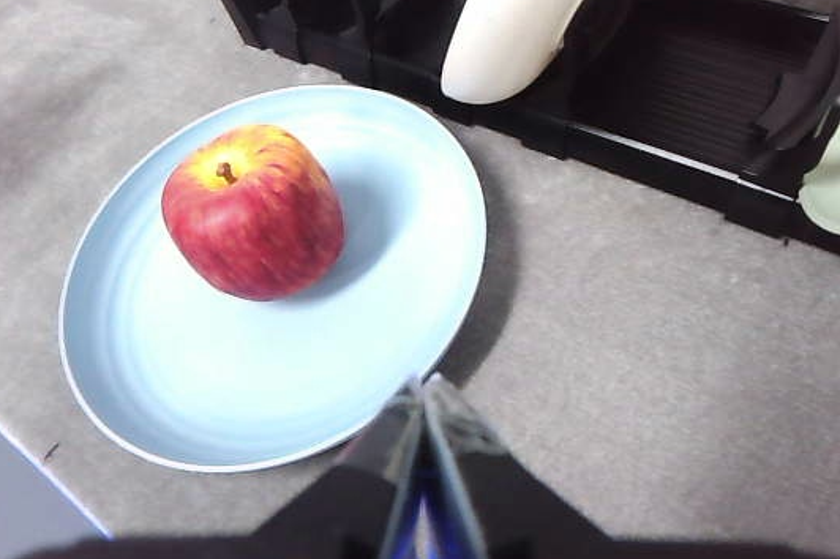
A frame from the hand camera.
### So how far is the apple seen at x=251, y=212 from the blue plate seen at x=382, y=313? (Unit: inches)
approximately 3 inches

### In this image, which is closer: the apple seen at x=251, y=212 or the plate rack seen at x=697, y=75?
the apple

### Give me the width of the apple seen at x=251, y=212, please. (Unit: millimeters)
approximately 67 millimeters

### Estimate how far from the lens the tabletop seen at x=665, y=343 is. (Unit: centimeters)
approximately 28 centimeters

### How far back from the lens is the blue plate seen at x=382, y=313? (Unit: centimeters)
approximately 31 centimeters

